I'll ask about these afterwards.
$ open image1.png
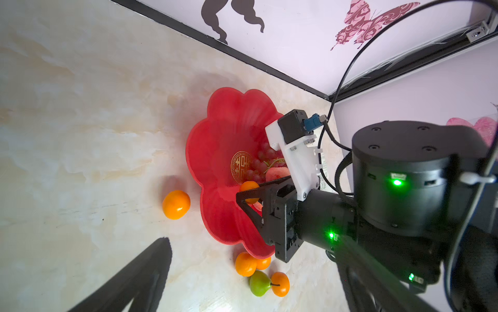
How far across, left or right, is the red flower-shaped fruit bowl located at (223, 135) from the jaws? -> Left by 4 cm.
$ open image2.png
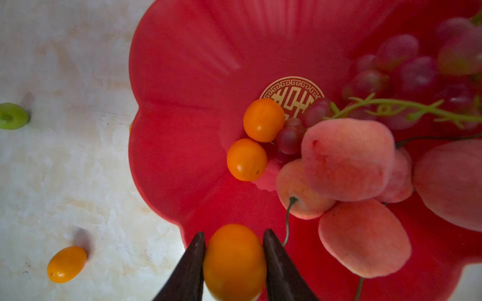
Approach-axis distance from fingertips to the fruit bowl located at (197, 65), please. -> 10 cm.
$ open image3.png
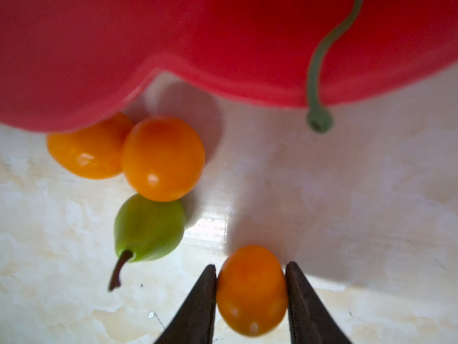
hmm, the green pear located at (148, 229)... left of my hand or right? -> Left.
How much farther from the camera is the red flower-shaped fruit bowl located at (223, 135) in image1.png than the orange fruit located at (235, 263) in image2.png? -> 23 cm.
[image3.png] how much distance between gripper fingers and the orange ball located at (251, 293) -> 2 cm.
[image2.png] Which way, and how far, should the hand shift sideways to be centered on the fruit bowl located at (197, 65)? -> Left by 3 cm.
